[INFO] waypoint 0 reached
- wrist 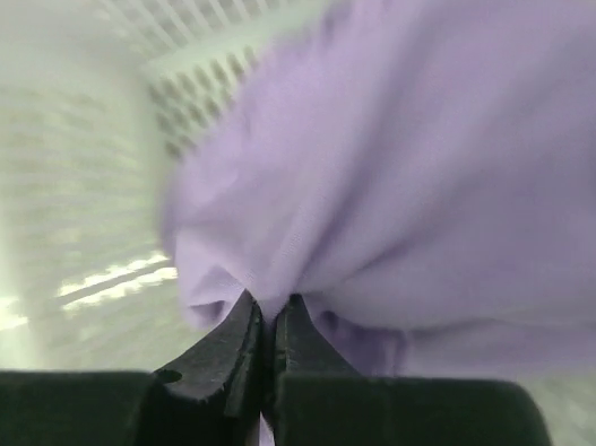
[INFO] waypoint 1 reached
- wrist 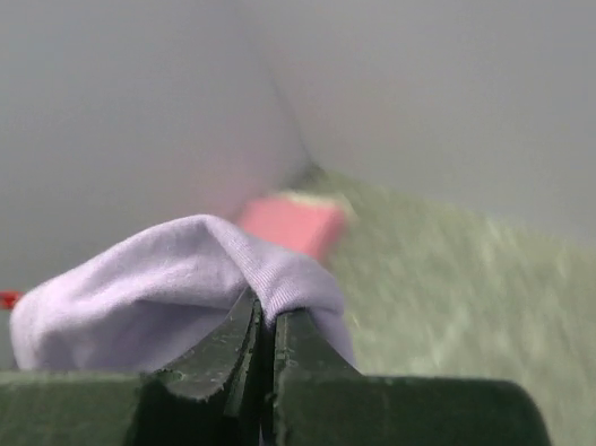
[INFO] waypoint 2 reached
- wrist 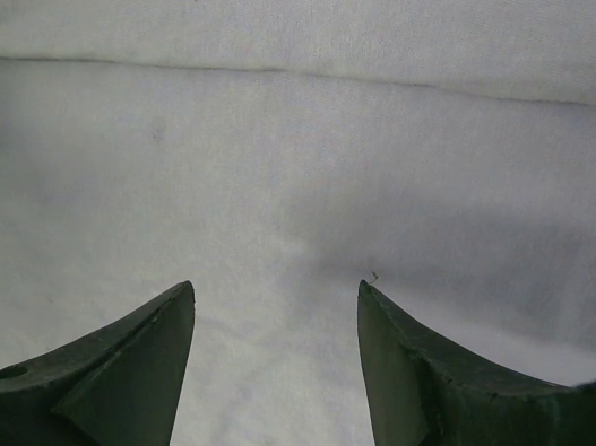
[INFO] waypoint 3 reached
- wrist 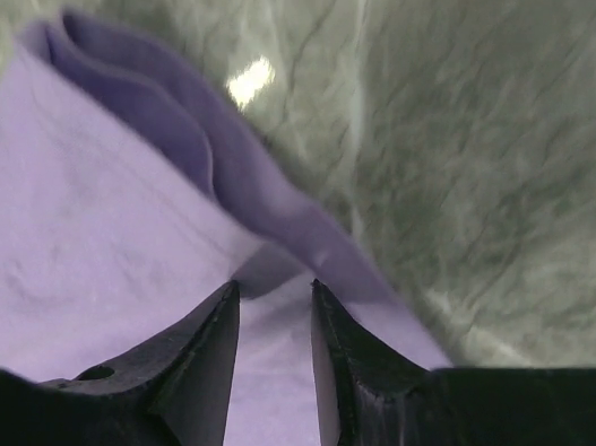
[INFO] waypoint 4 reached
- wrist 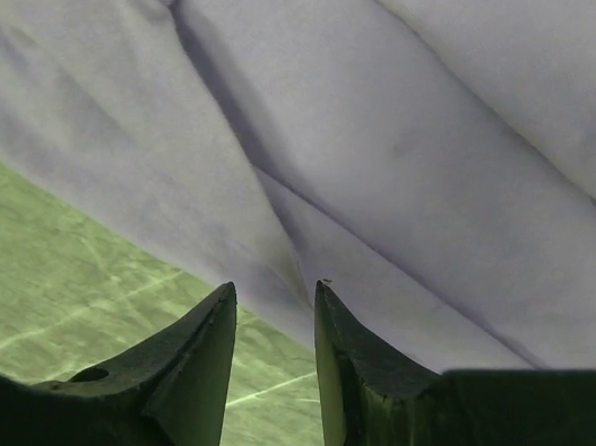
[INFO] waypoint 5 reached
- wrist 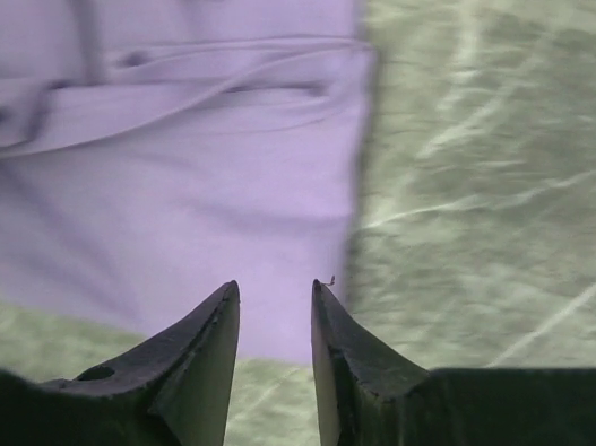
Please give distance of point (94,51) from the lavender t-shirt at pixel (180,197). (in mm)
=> 87 mm
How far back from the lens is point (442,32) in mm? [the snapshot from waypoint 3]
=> 110 mm
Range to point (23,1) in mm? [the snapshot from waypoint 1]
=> 626 mm
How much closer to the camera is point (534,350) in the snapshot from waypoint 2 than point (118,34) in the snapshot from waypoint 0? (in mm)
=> 58 mm
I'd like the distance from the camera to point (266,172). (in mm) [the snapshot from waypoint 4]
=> 159 mm
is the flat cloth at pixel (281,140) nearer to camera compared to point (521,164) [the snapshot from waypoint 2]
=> No
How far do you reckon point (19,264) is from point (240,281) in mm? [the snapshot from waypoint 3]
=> 91 mm
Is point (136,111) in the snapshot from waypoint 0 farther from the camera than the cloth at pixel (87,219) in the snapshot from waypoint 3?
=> Yes
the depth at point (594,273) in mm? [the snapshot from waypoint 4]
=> 166 mm
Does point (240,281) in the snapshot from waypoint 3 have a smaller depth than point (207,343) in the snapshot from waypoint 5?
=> No
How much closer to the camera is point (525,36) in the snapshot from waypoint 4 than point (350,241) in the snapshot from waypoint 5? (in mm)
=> 106 mm
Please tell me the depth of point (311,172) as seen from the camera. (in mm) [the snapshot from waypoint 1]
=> 1078 mm
